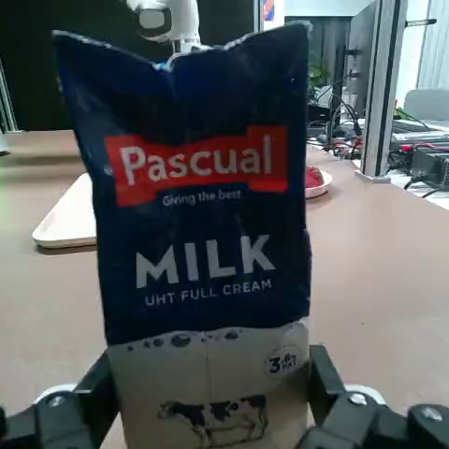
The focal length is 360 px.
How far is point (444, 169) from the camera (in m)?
0.65
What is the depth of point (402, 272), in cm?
37.3
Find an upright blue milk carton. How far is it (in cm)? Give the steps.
Position in the image: (207, 234)
Endpoints: (97, 242), (308, 235)
Span in pixels = √((308 - 97)² + (242 - 235)²) = 211 px
True span ≈ 6.3 cm
Depth = focal length · true span / span in pixels = 360 · 6.3 / 211 = 10.7 cm
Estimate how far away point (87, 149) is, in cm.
9.4
